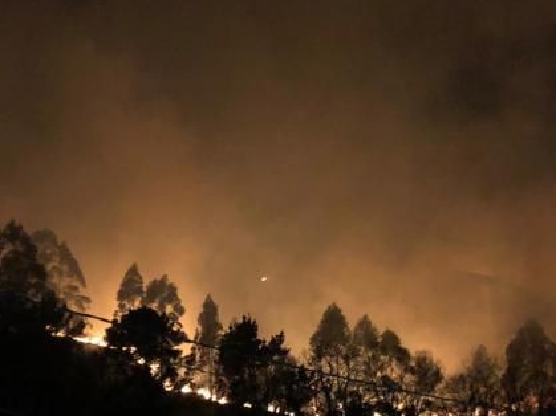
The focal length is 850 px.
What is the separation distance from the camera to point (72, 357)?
36.6 meters

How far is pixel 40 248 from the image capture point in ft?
178

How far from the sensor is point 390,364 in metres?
53.2

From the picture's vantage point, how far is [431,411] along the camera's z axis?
1812 inches

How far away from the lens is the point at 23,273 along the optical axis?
4737cm

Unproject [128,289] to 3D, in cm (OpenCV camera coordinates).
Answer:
(-1089, 597, 6119)

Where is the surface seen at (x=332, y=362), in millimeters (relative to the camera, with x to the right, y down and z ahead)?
(3246, 9326, 50736)

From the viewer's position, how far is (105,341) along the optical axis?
1580 inches

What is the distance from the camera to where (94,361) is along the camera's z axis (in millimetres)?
39120

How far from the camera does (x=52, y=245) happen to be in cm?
5516

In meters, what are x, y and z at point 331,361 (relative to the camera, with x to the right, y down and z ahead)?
(3.17, 9.26, 50.83)

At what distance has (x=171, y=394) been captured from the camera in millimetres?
41390

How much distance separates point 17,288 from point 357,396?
63.0 ft
